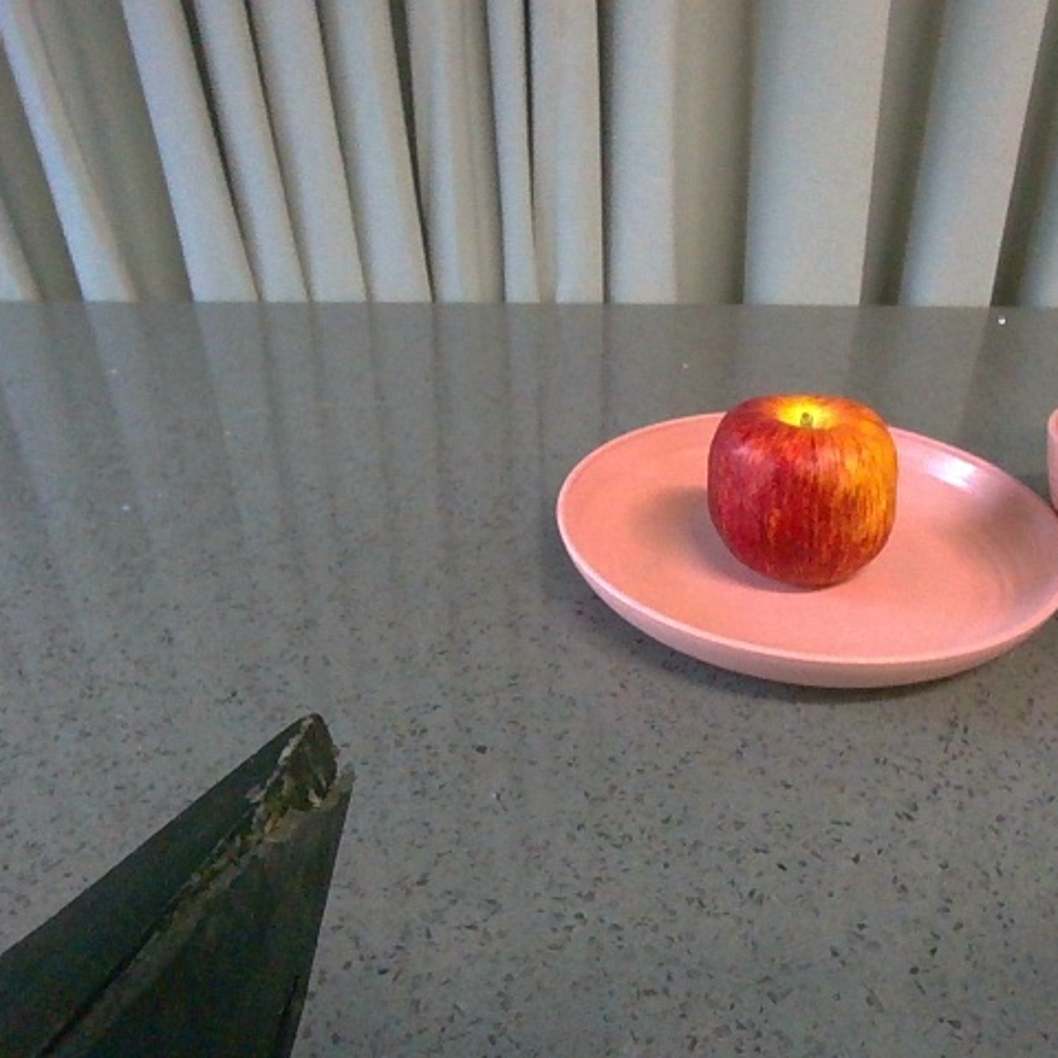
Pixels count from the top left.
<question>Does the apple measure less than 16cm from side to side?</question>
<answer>yep</answer>
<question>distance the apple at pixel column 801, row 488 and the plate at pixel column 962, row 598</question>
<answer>8.1cm</answer>
